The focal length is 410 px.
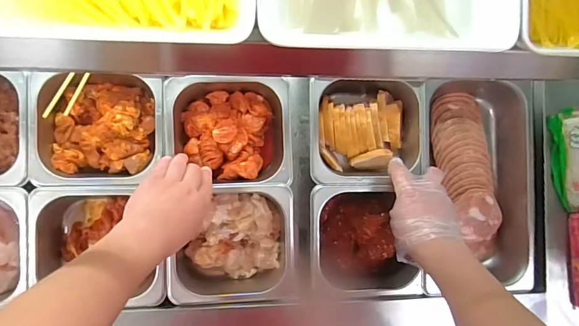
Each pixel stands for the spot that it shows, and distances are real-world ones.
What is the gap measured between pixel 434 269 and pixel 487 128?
325mm

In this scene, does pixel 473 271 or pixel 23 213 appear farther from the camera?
pixel 23 213

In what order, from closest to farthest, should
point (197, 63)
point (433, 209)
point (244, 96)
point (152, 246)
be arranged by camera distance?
1. point (152, 246)
2. point (433, 209)
3. point (244, 96)
4. point (197, 63)

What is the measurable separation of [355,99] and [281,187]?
0.643ft

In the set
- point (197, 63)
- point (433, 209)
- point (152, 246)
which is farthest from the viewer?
point (197, 63)

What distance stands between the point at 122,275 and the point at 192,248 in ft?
0.772

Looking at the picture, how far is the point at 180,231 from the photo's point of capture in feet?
1.572

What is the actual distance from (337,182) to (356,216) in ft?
0.216

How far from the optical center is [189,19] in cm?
30.6

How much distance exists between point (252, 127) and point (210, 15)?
31.1 cm

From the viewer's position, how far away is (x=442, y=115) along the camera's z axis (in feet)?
2.181

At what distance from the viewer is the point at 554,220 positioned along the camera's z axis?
0.628 metres

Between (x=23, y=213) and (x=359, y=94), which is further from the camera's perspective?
(x=359, y=94)

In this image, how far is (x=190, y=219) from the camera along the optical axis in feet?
1.625

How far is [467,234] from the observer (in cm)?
64.9

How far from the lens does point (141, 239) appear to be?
42.0 centimetres

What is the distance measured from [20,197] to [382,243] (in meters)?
0.504

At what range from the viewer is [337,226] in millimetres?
628

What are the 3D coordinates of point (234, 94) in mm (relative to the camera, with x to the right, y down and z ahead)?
(-81, -101, 613)

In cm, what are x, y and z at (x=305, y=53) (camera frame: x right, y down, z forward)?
(3.1, -20.9, 79.0)

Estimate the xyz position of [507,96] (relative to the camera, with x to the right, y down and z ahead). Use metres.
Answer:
(0.346, -0.106, 0.655)

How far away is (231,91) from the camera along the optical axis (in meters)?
0.617
